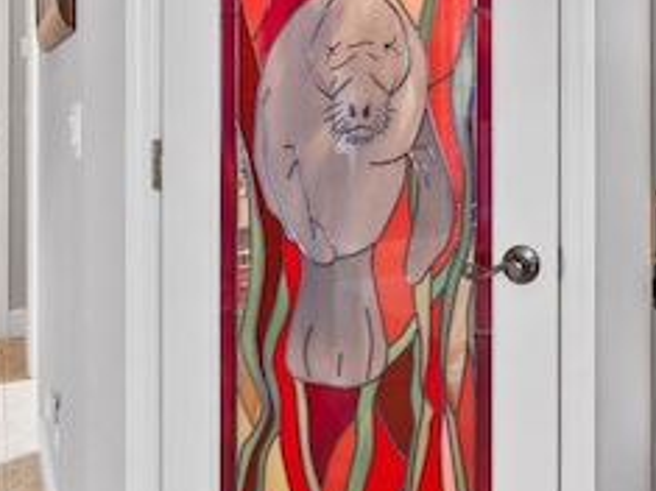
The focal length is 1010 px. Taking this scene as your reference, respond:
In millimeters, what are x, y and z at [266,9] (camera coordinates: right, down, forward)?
(-106, -422, 1824)

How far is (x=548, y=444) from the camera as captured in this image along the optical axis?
5.47 ft

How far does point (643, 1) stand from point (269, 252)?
79cm

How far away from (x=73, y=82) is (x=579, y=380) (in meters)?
1.33

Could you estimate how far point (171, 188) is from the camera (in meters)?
1.91

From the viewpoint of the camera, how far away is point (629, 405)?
1586 mm

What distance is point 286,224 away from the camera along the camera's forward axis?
6.07ft

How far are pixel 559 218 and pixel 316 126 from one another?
1.53ft

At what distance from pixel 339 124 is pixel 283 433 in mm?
573

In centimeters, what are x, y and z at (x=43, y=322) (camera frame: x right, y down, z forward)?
(-91, 24, 349)

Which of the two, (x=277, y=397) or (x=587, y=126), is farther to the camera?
(x=277, y=397)

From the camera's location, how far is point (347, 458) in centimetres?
185

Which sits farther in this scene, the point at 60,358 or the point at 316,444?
the point at 60,358

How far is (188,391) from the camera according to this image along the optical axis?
1.94m

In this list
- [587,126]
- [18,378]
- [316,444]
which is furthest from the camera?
[18,378]

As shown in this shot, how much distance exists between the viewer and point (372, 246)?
178cm

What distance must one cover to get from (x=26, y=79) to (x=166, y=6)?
3.68 m

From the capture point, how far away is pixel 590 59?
5.13ft

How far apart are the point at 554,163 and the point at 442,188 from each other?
204 mm

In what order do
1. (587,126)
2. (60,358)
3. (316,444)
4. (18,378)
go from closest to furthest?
(587,126) → (316,444) → (60,358) → (18,378)

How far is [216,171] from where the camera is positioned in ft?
6.19

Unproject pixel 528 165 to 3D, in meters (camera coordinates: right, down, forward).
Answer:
(0.33, -0.13, 1.64)

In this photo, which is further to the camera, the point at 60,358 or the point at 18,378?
the point at 18,378
